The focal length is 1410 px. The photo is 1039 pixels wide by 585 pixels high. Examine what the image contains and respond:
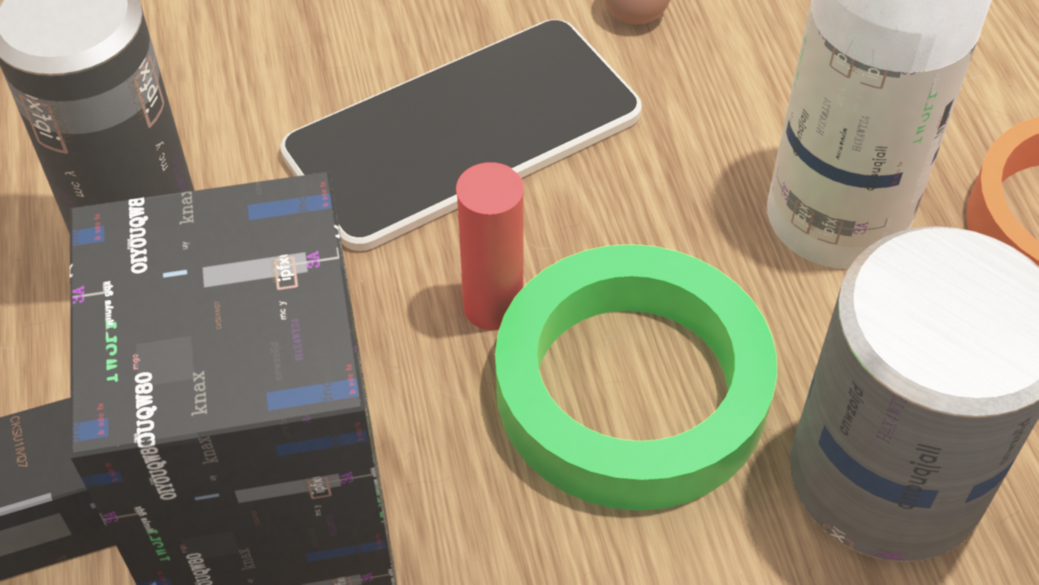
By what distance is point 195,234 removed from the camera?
34.5cm

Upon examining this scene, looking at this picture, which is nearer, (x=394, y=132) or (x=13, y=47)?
(x=13, y=47)

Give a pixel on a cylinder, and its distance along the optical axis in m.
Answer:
(490,241), 0.531 m

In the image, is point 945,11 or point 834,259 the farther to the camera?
point 834,259

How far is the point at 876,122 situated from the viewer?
52.4 centimetres

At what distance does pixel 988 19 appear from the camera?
68.6 centimetres

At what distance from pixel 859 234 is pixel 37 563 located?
1.125 feet

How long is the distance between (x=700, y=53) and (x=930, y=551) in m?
0.272

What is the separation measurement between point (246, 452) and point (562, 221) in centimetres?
30.9

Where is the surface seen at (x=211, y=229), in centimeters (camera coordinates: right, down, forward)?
(-7.5, -1.5, 34.6)

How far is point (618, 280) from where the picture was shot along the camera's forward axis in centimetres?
56.6

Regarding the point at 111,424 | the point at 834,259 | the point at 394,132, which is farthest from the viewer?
the point at 394,132

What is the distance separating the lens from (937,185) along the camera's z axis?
2.046 feet

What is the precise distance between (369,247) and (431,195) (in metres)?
0.036

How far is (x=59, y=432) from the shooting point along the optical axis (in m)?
0.499

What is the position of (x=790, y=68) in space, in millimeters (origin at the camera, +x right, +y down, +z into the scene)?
(128, -106, 667)

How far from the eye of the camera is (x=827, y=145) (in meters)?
0.545

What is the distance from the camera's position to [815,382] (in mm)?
490
